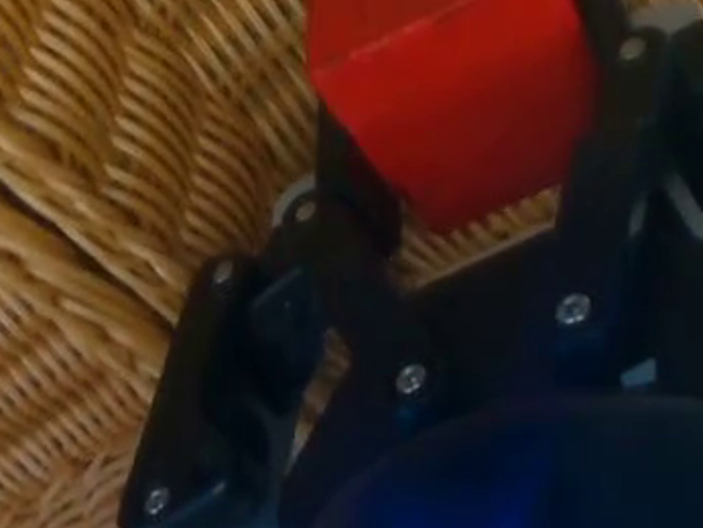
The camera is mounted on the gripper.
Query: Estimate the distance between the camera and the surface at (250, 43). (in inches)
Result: 12.1 inches.
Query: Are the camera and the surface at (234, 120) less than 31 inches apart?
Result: yes
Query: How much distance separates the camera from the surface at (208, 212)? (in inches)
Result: It's about 11.8 inches away.
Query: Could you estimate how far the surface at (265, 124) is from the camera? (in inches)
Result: Roughly 12.7 inches from the viewpoint.
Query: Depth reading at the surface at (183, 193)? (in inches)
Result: 11.7 inches from the camera.
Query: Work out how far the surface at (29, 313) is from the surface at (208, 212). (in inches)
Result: That's roughly 3.4 inches.
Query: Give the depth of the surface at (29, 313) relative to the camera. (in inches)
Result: It's 14.1 inches away.
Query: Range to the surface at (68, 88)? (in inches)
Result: About 11.0 inches from the camera.
